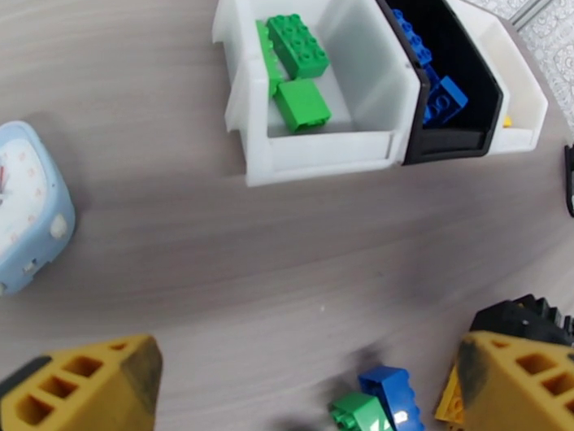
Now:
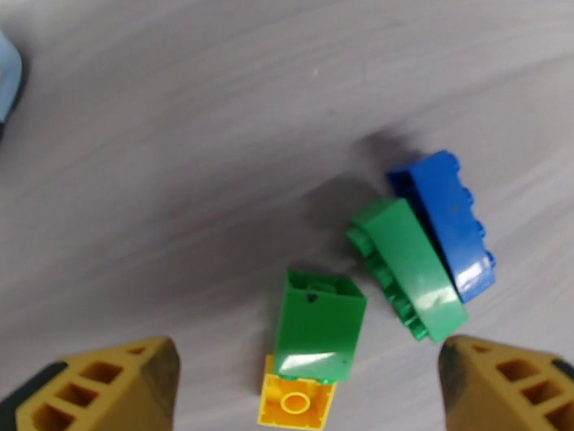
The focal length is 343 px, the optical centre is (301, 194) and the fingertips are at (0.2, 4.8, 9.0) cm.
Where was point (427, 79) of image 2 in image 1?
[393, 314]
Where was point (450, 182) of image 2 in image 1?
[402, 384]
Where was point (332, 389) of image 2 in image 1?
out of view
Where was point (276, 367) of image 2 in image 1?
out of view
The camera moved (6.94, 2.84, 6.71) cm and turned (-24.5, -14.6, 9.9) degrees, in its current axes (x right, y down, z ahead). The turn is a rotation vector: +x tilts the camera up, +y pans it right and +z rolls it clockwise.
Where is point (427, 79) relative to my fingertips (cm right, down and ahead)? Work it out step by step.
In image 1: (393, 314)
Lens distortion: small
Corrected for the turn = (393, 314) rotated by (24.5, 14.6, -9.9) degrees = (498, 141)
Shift in x = 498 - 427 = 71 px
Pixels from centre = 498 - 301 = 197 px
Depth = (focal length * move right - pixels from centre * move ahead) / shift = (343 * 6.94 - 197 * 6.71) / 71 = (2380.42 - 1321.87) / 71 = 1058.55 / 71 = 14.9 cm
Right of the camera ~ 6.0 cm
Down from the camera ~ -5.5 cm
From the fingertips = (right, down, depth) - fingertips = (6.0, -5.5, 14.9) - (0.2, 4.8, 9.0) = (5.8, -10.3, 5.9) cm
Is that point where the fingertips would close? no
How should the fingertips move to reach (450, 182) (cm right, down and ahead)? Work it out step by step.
In image 1: (402, 384)
Lens distortion: too large to triangulate
Estimated depth ~ 12.4 cm
Right of the camera ~ 5.8 cm
Down from the camera ~ -0.5 cm
From the fingertips = (right, down, depth) - fingertips = (5.8, -0.5, 12.4) - (0.2, 4.8, 9.0) = (5.6, -5.3, 3.4) cm
Is that point where the fingertips would close? no
